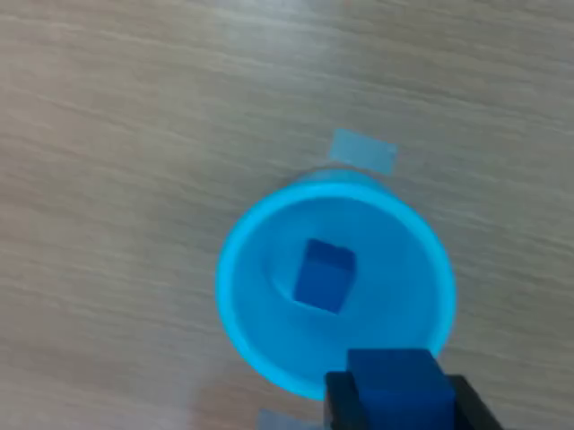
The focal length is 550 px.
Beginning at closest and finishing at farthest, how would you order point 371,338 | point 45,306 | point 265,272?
1. point 371,338
2. point 265,272
3. point 45,306

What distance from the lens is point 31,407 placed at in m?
0.357

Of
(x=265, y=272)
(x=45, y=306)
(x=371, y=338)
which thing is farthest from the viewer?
(x=45, y=306)

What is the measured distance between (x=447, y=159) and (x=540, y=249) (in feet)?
0.226

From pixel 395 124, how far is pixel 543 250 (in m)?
0.102

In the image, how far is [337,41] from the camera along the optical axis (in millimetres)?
274

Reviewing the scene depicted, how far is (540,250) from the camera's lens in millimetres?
289

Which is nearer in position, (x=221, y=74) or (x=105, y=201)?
(x=221, y=74)

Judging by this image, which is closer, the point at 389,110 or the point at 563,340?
the point at 389,110

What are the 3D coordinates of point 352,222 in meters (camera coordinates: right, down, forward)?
(0.035, 0.003, 0.290)

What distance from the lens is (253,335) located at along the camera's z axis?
24.8 centimetres

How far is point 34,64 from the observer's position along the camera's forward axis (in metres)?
0.296

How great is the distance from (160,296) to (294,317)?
0.087 m

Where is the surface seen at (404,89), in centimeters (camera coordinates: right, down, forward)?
(5.9, -6.4, 27.6)

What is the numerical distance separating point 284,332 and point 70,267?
0.140 m

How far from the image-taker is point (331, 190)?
21.6 cm

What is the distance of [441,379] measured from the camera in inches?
5.60

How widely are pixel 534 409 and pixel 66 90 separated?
31.4 centimetres

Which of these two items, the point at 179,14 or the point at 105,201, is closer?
the point at 179,14

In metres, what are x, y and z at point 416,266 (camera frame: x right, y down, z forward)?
(0.062, 0.024, 0.260)

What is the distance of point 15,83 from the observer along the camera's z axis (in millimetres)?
300

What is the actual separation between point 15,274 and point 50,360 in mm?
59

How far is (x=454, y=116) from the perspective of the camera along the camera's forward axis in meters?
0.276
